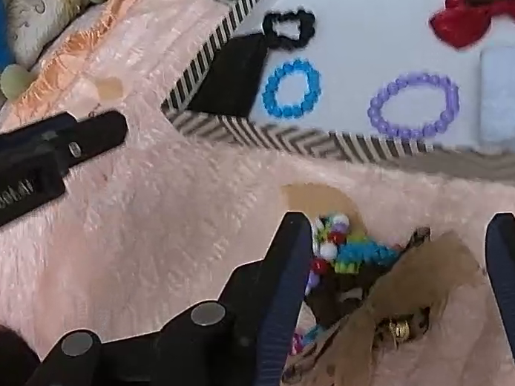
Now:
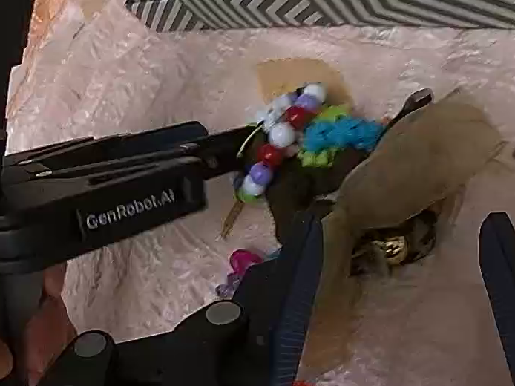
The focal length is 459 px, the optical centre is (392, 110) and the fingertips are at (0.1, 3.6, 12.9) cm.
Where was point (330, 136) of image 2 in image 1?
[360, 255]
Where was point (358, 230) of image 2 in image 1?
[379, 318]
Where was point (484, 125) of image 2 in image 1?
[465, 253]
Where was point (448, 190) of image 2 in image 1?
[438, 293]
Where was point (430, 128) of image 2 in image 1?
[429, 255]
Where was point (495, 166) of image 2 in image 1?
[471, 280]
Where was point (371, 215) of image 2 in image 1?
[388, 309]
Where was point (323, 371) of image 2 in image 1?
out of view
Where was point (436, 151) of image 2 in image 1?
[432, 268]
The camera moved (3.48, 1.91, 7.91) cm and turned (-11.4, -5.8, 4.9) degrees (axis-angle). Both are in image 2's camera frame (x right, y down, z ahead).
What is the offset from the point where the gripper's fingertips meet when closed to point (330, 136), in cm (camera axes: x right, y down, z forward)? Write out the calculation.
Same point in image 1: (360, 255)
Lens distortion: small
Without the rotation = (360, 255) rotated by (11.4, 5.8, -4.9) degrees = (415, 159)
Disparity in x = 415 - 330 = 85 px
Pixels from centre = 415 - 392 = 23 px
Depth = (focal length × move right - pixels from centre × move ahead) / disparity = (459 × 3.48 - 23 × 7.91) / 85 = (1597.32 - 181.93) / 85 = 1415.39 / 85 = 16.7 cm
Right of the camera = (x - centre x) × depth / focal length = (330 - 392) × 16.7 / 459 = -2.3 cm
Down from the camera = (y - centre y) × depth / focal length = (136 - 110) × 16.7 / 459 = 0.9 cm
From the fingertips = (right, down, depth) - fingertips = (-2.3, 0.9, 16.7) - (0.1, 3.6, 12.9) = (-2.4, -2.7, 3.8) cm
Would closing now pinch that exact spot? no
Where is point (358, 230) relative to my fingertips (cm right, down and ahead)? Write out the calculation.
Same point in image 1: (379, 318)
Lens distortion: large, but it has little effect on this depth
Without the rotation = (379, 318) rotated by (11.4, 5.8, -4.9) degrees = (438, 215)
Disparity in x = 438 - 358 = 80 px
Pixels from centre = 438 - 392 = 46 px
Depth = (focal length × move right - pixels from centre × move ahead) / disparity = (459 × 3.48 - 46 × 7.91) / 80 = (1597.32 - 363.86) / 80 = 1233.46 / 80 = 15.4 cm
Right of the camera ≈ -1.2 cm
Down from the camera ≈ 4.2 cm
From the fingertips = (right, down, depth) - fingertips = (-1.2, 4.2, 15.4) - (0.1, 3.6, 12.9) = (-1.3, 0.6, 2.5) cm
Would closing now pinch that exact spot? no
